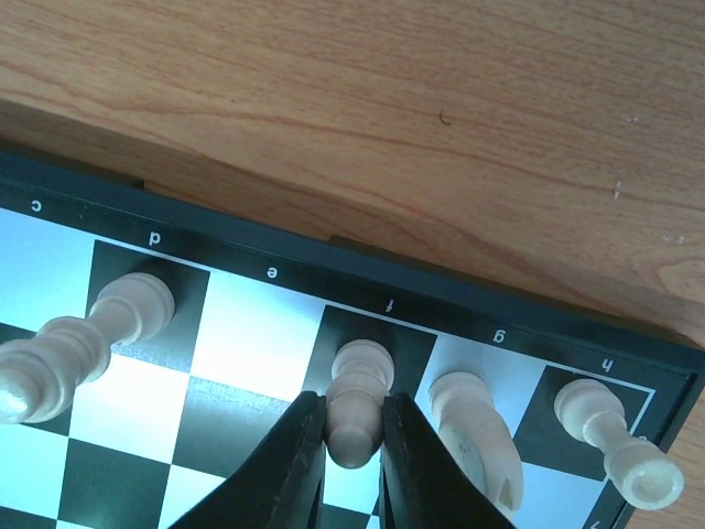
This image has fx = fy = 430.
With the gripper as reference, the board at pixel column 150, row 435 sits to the left.
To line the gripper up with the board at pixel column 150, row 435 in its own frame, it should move 6.2cm left and 3.0cm down.
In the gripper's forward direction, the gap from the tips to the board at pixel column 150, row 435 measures 2.0cm.
